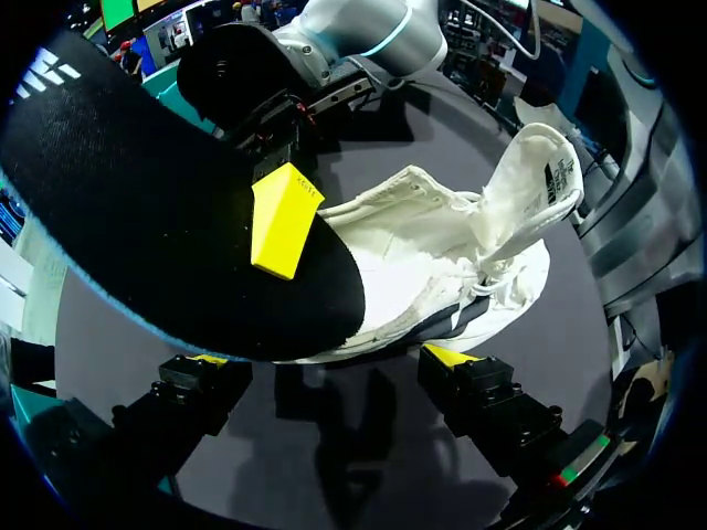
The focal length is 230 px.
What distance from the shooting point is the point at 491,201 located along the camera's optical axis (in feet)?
0.401

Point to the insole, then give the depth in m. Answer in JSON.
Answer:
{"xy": [154, 222], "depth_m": 0.045}

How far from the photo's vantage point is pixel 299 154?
0.089m

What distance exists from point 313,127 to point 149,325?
126 mm

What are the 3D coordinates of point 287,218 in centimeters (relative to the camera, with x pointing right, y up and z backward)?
(-2.1, 1.7, -8.3)

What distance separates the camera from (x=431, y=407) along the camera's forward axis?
16.2 centimetres

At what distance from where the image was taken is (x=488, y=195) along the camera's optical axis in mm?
123

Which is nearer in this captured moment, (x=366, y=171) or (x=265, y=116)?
(x=265, y=116)

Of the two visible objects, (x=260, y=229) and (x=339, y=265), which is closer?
(x=260, y=229)

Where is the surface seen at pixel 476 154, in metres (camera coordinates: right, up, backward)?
(0.217, 0.182, -0.311)

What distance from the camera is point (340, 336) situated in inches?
4.32

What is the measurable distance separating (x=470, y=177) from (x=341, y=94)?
0.834 feet

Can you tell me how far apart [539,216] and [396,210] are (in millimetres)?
86

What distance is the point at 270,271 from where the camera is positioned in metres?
0.080

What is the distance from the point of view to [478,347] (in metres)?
0.184

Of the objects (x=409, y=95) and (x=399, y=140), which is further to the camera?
(x=409, y=95)

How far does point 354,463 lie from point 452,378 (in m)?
0.144

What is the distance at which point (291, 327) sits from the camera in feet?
0.273
